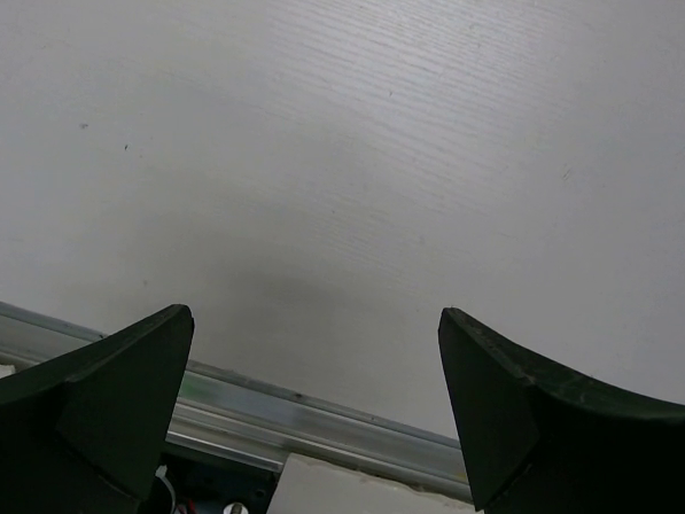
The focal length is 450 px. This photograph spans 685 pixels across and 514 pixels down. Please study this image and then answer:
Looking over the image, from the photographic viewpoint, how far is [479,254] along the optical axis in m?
0.296

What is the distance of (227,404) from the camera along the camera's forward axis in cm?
32.3

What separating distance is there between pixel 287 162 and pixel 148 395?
0.189m

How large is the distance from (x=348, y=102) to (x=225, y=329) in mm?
169

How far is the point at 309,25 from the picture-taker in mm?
260

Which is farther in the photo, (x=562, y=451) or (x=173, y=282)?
(x=173, y=282)

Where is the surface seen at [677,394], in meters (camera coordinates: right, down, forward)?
(0.241, 0.099, 0.326)

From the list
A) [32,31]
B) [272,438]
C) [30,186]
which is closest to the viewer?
[32,31]

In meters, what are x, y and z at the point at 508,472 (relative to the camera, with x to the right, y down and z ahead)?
(0.033, 0.043, 0.090)

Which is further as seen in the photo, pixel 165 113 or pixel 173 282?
pixel 173 282

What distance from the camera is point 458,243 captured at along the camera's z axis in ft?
0.965

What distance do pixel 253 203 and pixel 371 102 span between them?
0.312 feet

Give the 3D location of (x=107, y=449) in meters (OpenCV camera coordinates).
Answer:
(-0.051, 0.042, 0.095)

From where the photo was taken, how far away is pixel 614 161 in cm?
28.3

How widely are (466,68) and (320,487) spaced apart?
12.03 inches

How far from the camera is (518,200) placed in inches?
11.34

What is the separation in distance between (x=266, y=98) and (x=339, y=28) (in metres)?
0.057

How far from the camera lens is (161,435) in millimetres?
124

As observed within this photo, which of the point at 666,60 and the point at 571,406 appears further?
the point at 666,60

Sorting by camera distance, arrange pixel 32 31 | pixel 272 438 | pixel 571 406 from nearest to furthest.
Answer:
pixel 571 406, pixel 32 31, pixel 272 438

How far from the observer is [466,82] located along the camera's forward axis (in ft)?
0.884

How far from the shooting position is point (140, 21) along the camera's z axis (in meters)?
0.257

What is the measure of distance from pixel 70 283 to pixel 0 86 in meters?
0.127
